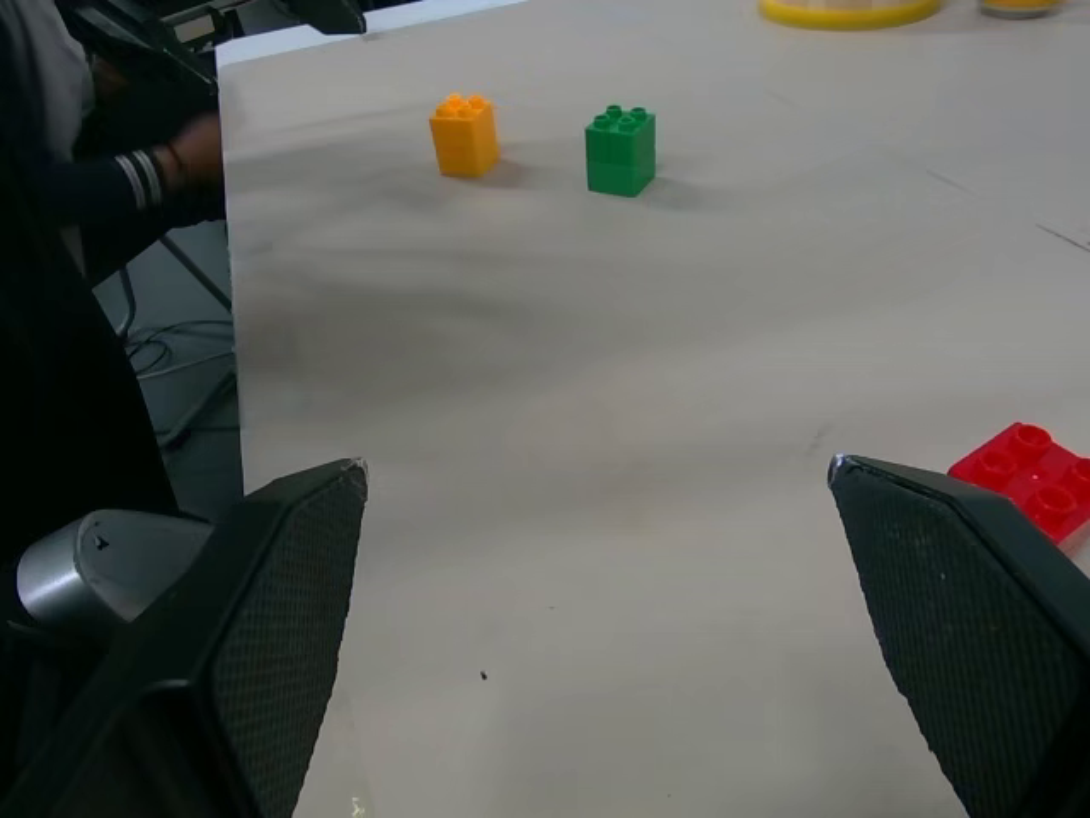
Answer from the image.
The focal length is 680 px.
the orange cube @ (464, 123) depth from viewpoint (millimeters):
388
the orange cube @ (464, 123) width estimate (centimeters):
3.7
